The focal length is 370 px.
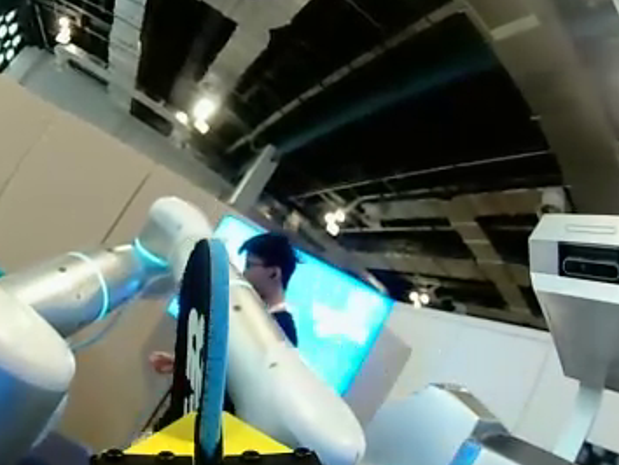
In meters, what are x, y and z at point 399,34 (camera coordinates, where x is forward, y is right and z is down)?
(4.242, 1.311, -2.547)

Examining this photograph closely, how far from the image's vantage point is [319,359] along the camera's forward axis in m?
1.748

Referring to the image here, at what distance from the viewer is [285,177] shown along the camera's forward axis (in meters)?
7.645

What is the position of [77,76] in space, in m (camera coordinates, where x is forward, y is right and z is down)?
(6.850, -5.078, -3.881)

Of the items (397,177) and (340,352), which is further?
(397,177)

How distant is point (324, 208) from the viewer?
777.2 cm

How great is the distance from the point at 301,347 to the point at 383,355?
1171mm

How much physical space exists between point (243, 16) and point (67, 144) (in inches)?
145.28

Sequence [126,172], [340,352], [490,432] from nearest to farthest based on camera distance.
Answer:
[490,432] → [340,352] → [126,172]

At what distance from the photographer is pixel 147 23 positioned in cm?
535.1

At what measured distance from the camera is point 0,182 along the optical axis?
1670mm

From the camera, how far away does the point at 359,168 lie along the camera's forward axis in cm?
654.0

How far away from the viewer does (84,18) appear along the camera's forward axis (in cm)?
564.6

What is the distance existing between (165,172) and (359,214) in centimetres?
571.3

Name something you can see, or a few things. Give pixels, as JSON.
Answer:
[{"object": "insole", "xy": [203, 371]}]

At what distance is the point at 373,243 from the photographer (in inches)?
308.44

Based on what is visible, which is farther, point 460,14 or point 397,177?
point 397,177

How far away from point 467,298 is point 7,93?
7.984 meters
